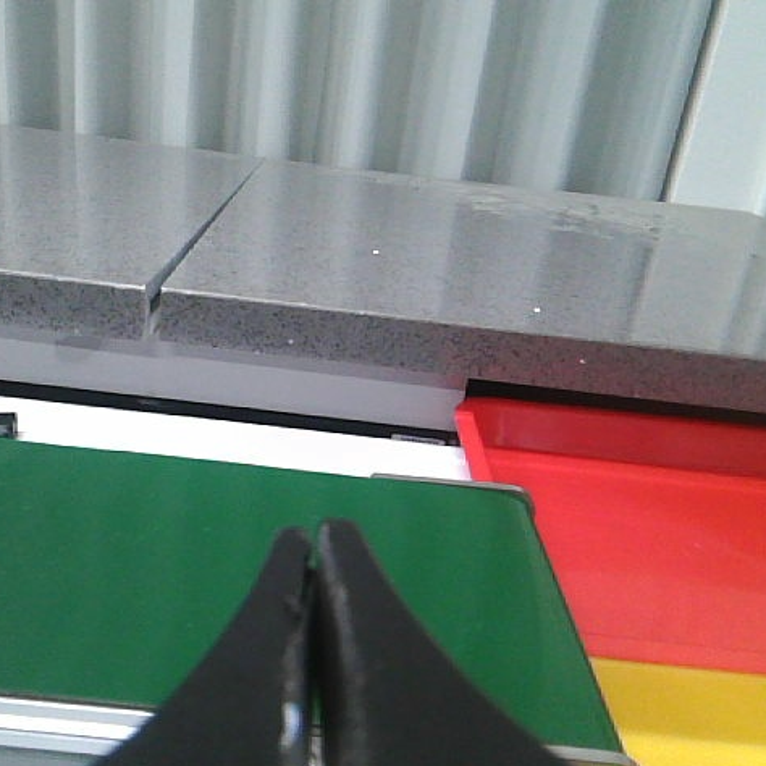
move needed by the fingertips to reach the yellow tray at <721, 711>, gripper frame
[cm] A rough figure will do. right: 17 cm; down: 18 cm; forward: 17 cm
